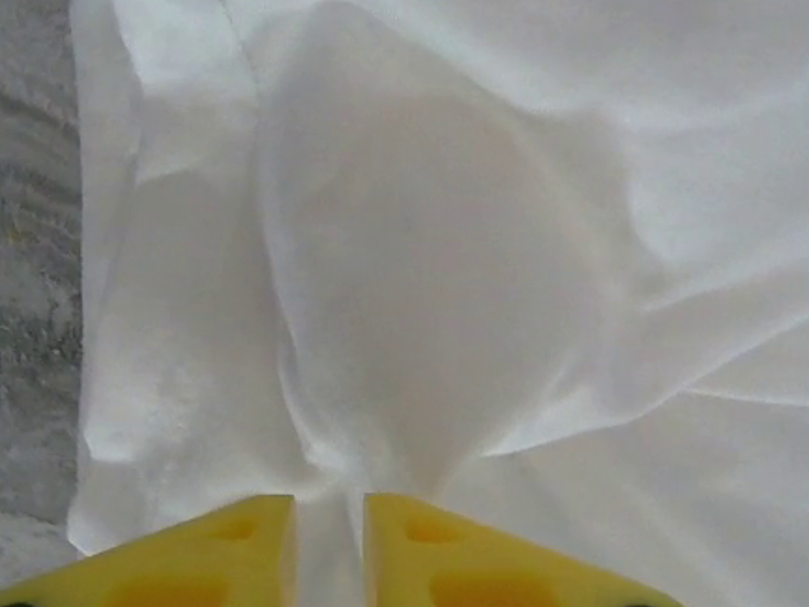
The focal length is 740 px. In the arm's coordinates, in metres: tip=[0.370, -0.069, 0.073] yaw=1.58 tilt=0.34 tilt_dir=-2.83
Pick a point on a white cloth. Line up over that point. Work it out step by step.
White cloth: pixel (459, 182)
Going straight down, the gripper lands at: (354, 415)
Gap right in the picture: about 0.019 m
Gap up in the picture: about 0.043 m
Picture right, in the arm's axes = (cos(yaw), sin(yaw)) = (cos(1.58), sin(1.58)) = (-0.009, 1.000)
Picture up, in the arm's axes = (-sin(yaw), cos(yaw)) = (-1.000, -0.009)
Move = gap right * picture right + gap up * picture up = 0.019 * (-0.009, 1.000) + 0.043 * (-1.000, -0.009) = (-0.043, 0.019) m
Target = tip + move = (0.370, -0.069) + (-0.043, 0.019) = (0.327, -0.050) m
Distance to move = sqrt((-0.043)^2 + 0.019^2) = 0.047 m
Lined up before moving (within 0.02 m)? 0.047 >= 0.02, so no
